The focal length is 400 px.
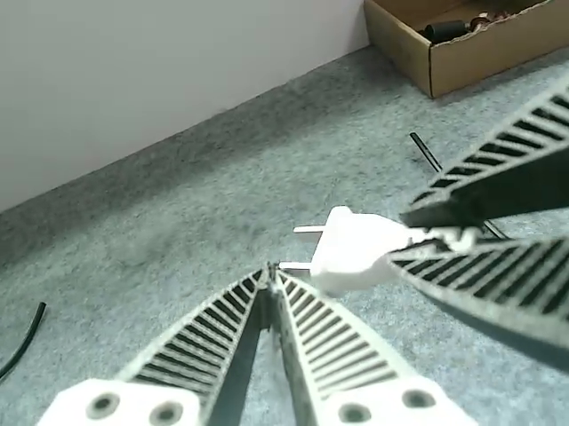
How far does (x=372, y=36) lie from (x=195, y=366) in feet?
1.461

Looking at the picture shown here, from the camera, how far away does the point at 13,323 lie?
1.060ft

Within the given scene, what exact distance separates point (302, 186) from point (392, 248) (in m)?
0.239

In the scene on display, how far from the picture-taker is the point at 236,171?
0.374m

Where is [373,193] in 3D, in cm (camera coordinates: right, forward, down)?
(6.7, 30.0, -1.5)

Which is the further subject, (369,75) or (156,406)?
(369,75)

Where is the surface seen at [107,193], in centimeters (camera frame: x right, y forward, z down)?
(-18.3, 41.5, -2.1)

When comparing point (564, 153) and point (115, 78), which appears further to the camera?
point (115, 78)

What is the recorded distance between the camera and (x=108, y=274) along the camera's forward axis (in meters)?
0.329

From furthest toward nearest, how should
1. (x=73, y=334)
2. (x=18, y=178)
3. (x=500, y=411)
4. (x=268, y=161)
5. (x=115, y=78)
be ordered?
(x=18, y=178) > (x=115, y=78) > (x=268, y=161) > (x=73, y=334) > (x=500, y=411)

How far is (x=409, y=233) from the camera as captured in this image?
95 millimetres

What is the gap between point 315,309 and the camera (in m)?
0.100

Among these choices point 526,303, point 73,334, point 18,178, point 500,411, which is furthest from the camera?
point 18,178

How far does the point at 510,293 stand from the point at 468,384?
0.505ft

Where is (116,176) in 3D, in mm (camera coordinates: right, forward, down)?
(-181, 434, -40)

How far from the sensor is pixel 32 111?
15.88 inches

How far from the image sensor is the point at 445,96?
0.357 metres

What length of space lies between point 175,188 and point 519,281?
13.82 inches

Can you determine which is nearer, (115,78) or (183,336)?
(183,336)

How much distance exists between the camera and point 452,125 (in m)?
0.327

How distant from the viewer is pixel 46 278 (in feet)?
1.149

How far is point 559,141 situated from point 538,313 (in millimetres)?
33

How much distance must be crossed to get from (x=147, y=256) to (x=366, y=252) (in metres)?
0.269
